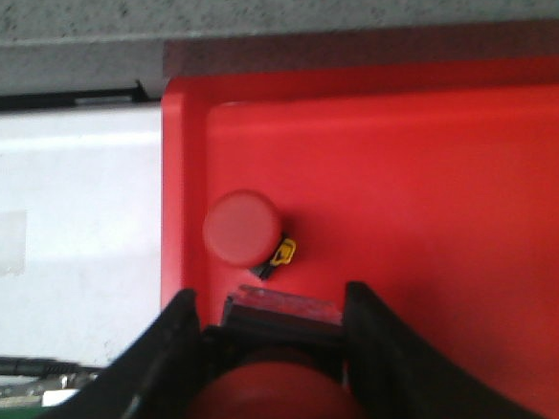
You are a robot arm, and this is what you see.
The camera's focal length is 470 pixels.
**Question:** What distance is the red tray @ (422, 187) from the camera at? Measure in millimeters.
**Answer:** 312 millimeters

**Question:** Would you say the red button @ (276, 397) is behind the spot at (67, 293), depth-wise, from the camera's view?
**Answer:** nope

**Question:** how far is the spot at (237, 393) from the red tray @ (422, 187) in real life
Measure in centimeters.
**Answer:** 25.1 centimeters

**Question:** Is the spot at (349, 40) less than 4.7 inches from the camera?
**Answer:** nope

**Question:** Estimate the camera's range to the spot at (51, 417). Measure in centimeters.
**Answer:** 6.6 centimeters

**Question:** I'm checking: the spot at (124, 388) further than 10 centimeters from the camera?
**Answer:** nope

